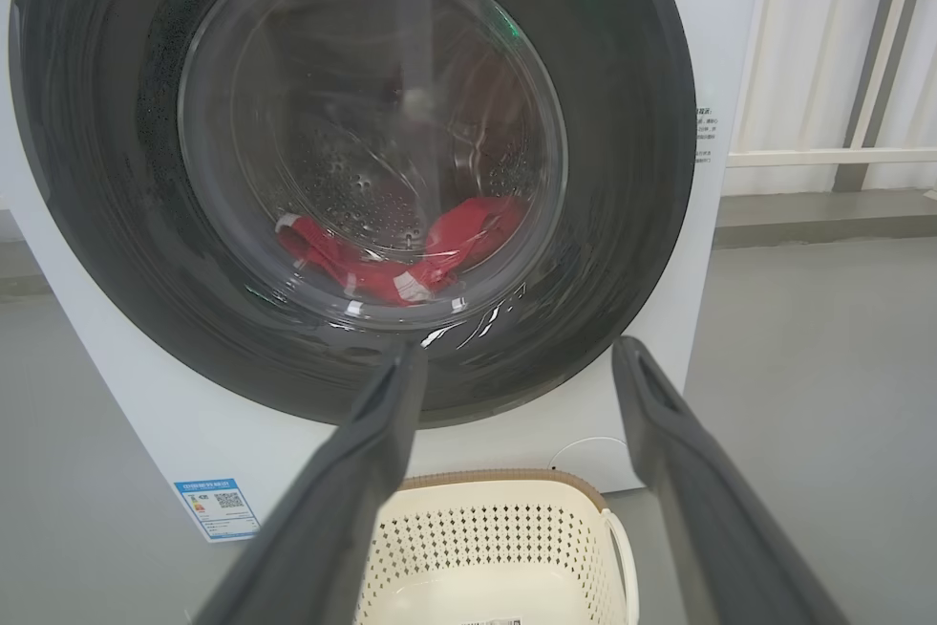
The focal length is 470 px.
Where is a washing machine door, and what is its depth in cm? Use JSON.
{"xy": [626, 129], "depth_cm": 37.2}
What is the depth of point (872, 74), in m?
1.194
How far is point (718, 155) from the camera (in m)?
0.395
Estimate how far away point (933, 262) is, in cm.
125.7
